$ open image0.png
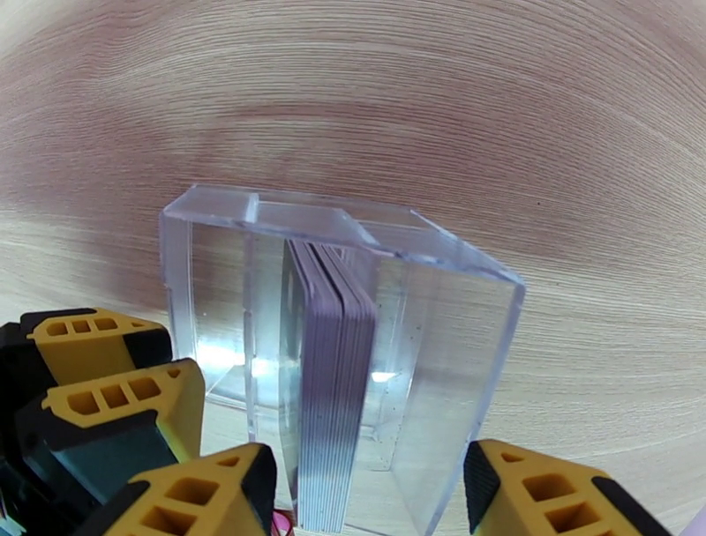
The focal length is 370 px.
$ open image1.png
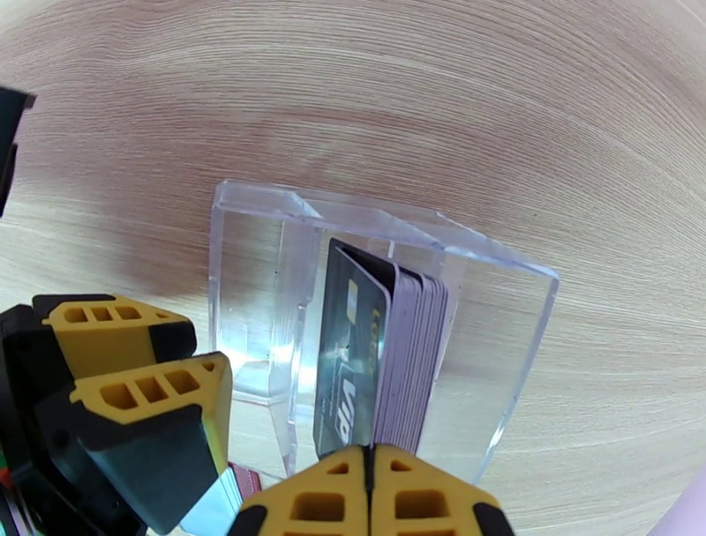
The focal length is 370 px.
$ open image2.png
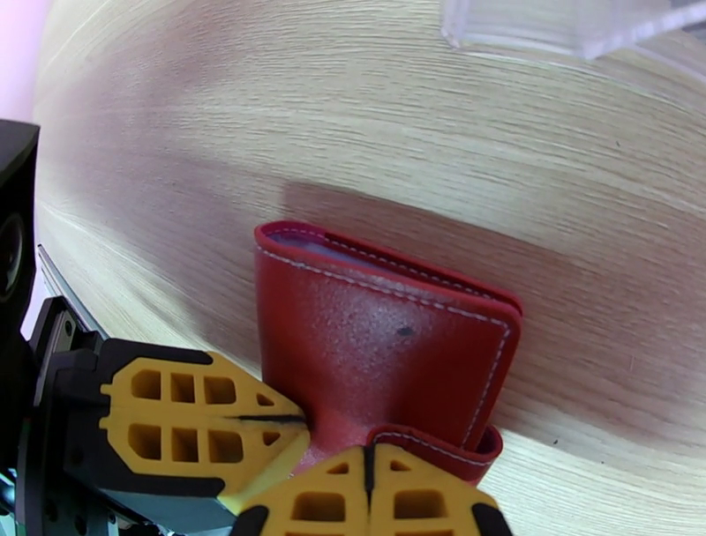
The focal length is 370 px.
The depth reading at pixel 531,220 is 77 mm.
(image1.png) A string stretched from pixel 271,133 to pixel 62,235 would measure 135 mm.
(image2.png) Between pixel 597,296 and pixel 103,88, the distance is 263 mm.
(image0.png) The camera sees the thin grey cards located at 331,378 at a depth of 79 mm.
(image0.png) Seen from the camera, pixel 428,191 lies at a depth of 132 mm.
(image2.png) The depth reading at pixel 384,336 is 86 mm.
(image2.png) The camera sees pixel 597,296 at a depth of 73 mm.
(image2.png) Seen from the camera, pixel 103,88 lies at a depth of 159 mm.
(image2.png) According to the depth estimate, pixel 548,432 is 90 mm from the camera.
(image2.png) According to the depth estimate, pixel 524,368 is 89 mm from the camera.
